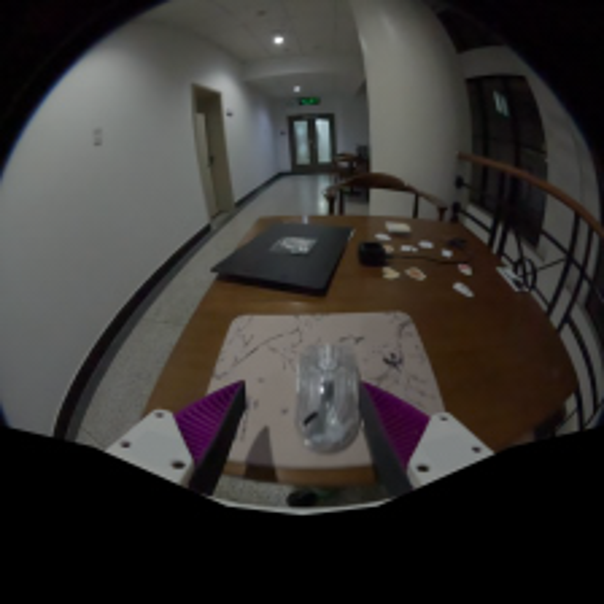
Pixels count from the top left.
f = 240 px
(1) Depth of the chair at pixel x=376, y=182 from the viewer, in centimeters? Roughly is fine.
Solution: ~125 centimeters
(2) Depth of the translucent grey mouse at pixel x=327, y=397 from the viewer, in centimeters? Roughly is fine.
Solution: ~21 centimeters
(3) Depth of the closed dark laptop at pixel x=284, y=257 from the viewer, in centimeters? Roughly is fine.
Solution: ~47 centimeters
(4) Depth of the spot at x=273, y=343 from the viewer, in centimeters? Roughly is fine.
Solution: ~30 centimeters
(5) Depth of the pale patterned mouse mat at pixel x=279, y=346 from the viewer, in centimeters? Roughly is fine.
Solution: ~30 centimeters
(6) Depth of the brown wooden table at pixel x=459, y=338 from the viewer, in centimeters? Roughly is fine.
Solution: ~28 centimeters
